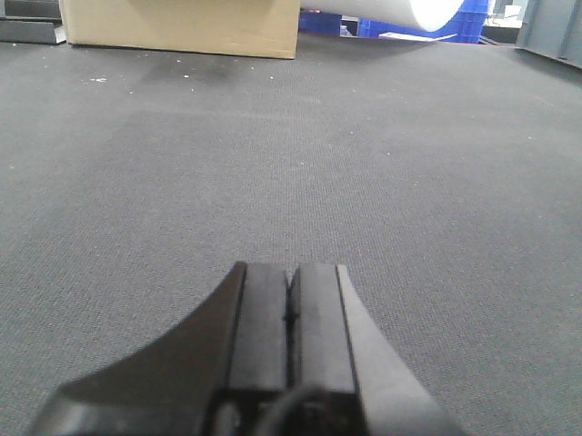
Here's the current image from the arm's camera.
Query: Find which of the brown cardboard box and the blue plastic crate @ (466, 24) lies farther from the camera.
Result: The blue plastic crate
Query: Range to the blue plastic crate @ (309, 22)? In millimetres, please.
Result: Approx. 1337 mm
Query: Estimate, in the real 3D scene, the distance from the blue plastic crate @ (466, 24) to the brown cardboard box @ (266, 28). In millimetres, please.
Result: Approx. 914 mm
